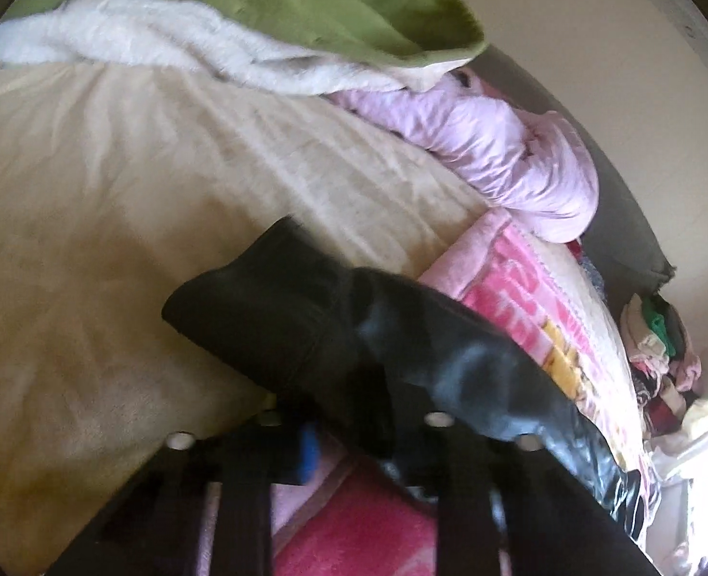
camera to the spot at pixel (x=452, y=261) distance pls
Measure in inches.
I'd say 10.0 inches.
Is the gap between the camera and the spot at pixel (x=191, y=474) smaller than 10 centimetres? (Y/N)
Y
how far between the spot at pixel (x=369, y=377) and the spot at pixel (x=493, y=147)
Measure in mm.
roughly 574 millimetres
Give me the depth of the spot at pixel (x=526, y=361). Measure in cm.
Looks like 18.1 centimetres.
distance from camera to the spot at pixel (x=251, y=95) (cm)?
Estimated at 28.7 centimetres.
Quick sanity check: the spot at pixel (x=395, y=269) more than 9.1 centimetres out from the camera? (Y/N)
Y
